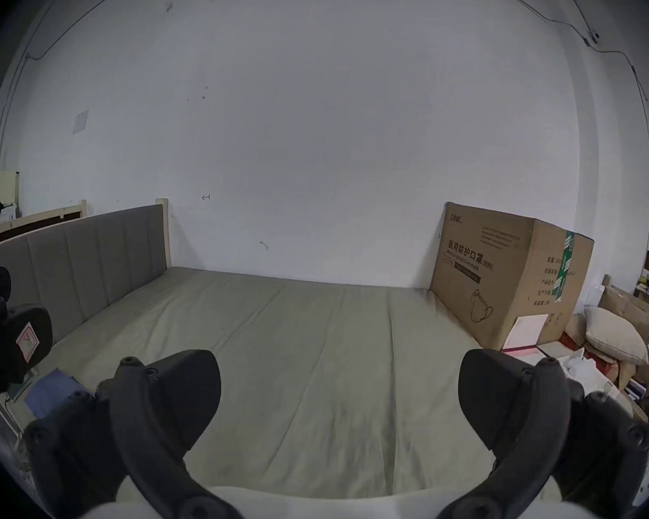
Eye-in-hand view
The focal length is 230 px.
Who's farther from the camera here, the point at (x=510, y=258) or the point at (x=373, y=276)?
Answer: The point at (x=373, y=276).
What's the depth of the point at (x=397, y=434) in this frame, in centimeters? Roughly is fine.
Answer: 37 cm.
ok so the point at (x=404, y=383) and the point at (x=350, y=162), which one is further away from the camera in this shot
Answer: The point at (x=350, y=162).
